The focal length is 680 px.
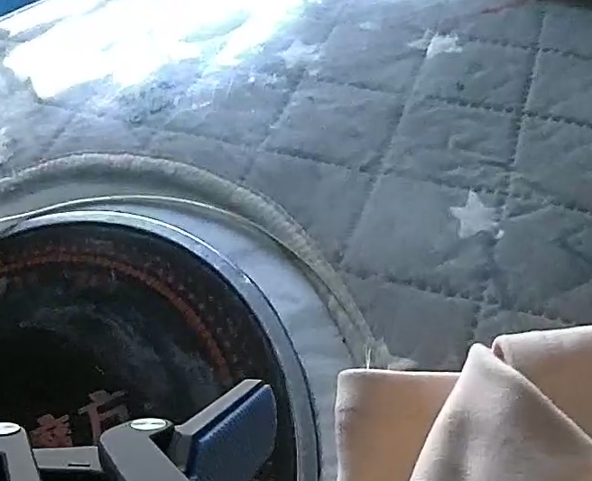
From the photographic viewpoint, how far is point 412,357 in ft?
0.740

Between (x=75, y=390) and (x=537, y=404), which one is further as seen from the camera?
(x=75, y=390)

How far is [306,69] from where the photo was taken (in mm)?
337

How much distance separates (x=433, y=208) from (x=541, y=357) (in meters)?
0.097

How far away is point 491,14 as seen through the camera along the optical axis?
345 mm

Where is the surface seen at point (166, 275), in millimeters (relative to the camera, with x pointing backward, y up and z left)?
(-273, -14, 54)

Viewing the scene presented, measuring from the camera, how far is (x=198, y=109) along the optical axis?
0.329 m

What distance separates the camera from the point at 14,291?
11.07 inches

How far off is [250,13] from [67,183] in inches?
5.85

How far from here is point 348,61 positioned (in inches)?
13.18

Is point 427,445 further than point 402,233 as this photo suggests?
No

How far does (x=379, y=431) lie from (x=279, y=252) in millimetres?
97

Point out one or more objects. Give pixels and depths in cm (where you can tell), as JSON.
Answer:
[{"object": "quilted tabletop", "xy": [533, 155], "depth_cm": 27.4}, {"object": "round glass inset", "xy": [39, 408]}]

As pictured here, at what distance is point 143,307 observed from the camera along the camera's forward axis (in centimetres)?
26.4

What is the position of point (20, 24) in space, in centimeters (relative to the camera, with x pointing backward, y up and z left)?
(-42.9, 14.6, 20.1)

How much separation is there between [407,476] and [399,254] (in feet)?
0.306

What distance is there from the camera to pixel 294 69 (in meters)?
0.338

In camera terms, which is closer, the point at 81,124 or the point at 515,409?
the point at 515,409
